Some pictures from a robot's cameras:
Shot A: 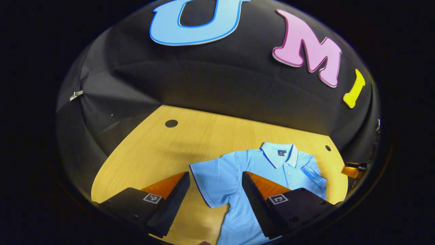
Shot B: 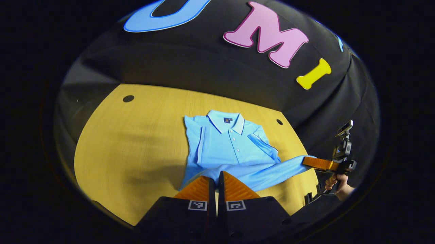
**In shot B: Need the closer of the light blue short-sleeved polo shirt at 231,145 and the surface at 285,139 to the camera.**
light blue short-sleeved polo shirt at 231,145

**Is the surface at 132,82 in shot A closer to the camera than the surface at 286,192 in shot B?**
Nope

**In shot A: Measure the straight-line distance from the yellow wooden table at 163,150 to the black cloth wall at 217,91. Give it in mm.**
285

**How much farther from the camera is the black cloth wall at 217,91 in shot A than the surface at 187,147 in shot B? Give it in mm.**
70

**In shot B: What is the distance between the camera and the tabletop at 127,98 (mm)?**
349

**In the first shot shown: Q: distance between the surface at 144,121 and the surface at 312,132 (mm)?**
912

